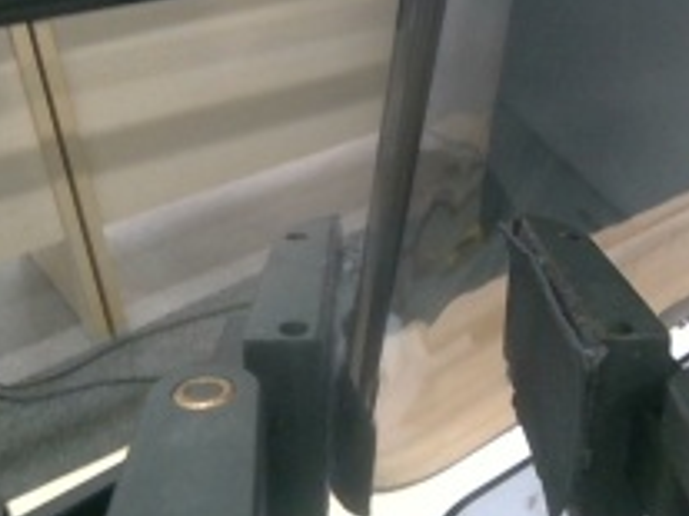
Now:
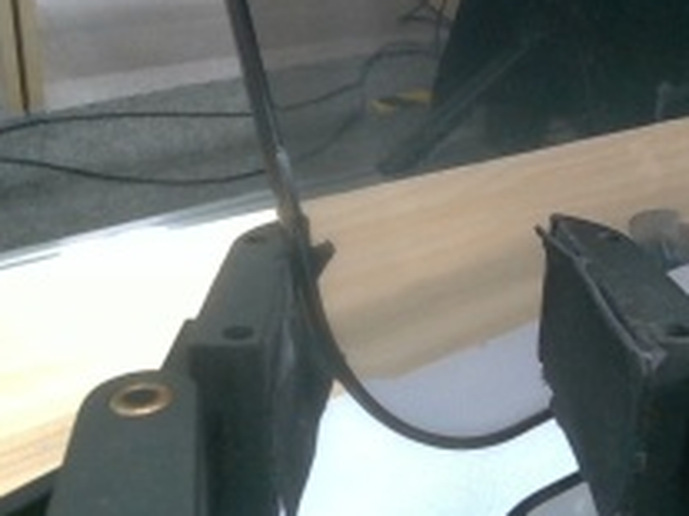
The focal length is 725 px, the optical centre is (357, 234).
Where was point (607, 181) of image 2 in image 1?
hidden
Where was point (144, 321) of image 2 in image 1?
hidden
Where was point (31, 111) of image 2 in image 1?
[117, 333]
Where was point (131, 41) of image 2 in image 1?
[195, 249]
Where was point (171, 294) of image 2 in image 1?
hidden
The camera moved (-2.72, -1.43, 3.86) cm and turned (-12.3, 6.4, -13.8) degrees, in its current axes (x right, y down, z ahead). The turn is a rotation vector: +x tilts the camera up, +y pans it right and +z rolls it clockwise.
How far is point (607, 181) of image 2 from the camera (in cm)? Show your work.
In image 1: hidden, so can't triangulate
Depth ≈ 14.2 cm
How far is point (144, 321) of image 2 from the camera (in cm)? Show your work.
In image 1: hidden, so can't triangulate
Depth ≈ 24.2 cm
